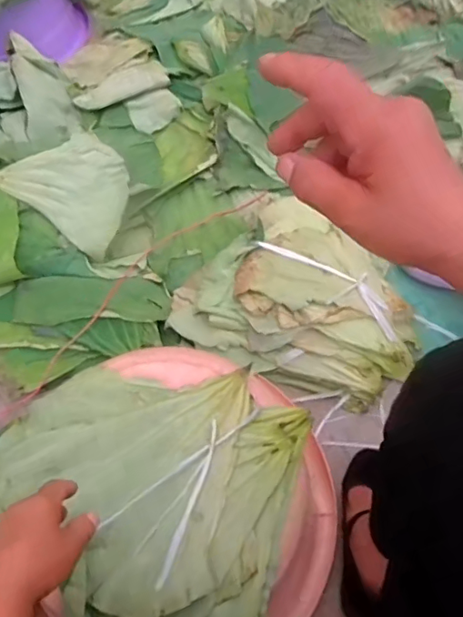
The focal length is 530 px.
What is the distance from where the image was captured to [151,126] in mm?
1144

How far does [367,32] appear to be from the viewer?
1.19 meters

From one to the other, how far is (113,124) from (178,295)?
44.5 centimetres

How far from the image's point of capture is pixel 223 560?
0.60 meters

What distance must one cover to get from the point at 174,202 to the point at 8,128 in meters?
0.40

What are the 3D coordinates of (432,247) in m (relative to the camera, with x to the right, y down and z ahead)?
(0.095, -0.029, 0.255)

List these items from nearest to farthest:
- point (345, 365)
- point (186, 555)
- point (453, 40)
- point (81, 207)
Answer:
point (186, 555) < point (345, 365) < point (81, 207) < point (453, 40)

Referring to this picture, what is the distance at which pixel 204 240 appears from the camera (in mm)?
1065

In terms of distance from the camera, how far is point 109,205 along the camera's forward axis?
40.44 inches

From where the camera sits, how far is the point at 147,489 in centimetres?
63.9

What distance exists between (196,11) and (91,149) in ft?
2.15

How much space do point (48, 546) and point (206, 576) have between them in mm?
243

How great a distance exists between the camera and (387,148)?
0.790ft

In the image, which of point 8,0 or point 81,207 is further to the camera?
point 8,0

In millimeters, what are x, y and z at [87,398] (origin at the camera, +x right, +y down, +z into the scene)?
(-192, 119, 708)

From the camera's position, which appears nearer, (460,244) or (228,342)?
(460,244)

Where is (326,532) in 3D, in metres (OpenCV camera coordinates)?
(0.136, 0.325, 0.785)

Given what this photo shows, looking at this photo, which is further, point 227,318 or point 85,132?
point 85,132

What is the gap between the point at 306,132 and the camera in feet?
0.97

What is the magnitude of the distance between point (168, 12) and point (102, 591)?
141.6cm

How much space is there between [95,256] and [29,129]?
31.8cm

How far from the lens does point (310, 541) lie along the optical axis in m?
0.77

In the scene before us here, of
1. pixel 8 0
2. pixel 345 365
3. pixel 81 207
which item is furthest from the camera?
pixel 8 0
